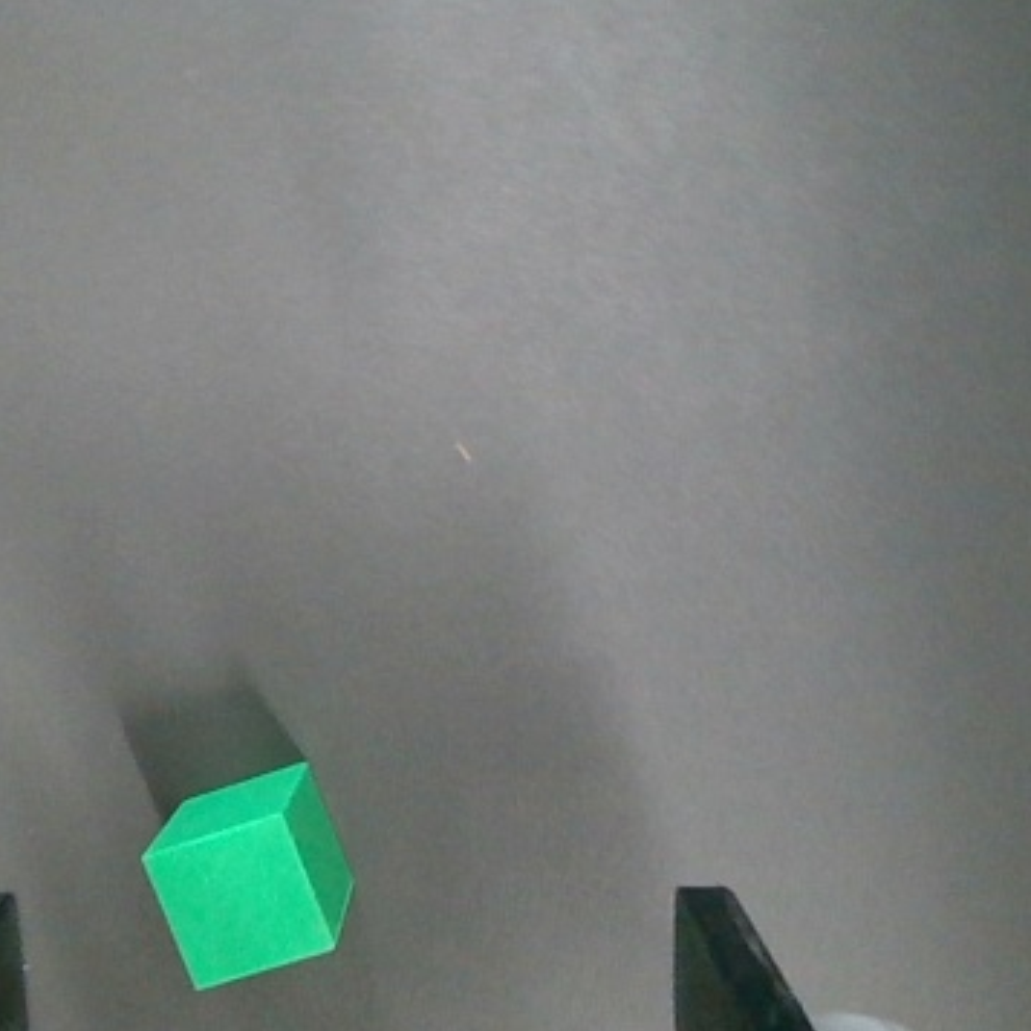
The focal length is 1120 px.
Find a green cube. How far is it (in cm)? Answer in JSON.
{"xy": [249, 867], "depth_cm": 25.3}
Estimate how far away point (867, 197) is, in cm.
25.4
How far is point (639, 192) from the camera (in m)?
0.257
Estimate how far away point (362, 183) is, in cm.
26.1
